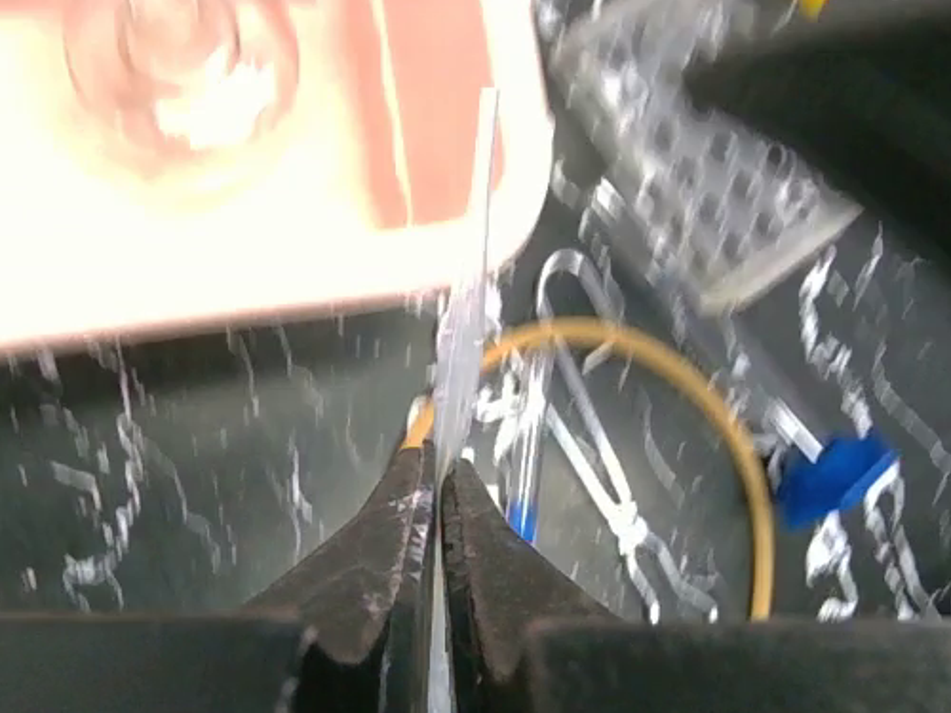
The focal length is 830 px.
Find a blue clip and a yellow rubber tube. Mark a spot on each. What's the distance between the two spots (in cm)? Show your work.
Blue clip: at (824, 481), depth ≈ 33.7 cm
Yellow rubber tube: at (579, 329), depth ≈ 35.2 cm
Offset across the image ≈ 11.7 cm
Depth offset = 35.2 - 33.7 = 1.5 cm
Total distance = √(offset across the image² + depth offset²) = √(11.7² + 1.5²) = 11.8 cm
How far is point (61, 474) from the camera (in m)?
0.32
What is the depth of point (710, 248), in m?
0.37
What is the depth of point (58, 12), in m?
0.31
